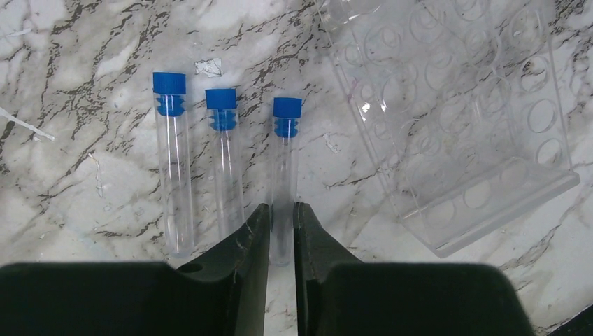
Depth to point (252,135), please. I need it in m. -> Somewhere near 0.141 metres.
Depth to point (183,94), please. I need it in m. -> Somewhere near 0.124 metres.
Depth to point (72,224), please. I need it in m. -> Somewhere near 0.138 metres.
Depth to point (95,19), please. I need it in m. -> Somewhere near 0.118 metres.
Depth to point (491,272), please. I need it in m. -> Somewhere near 0.034 metres.
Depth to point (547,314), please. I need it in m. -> Somewhere near 0.211 metres.
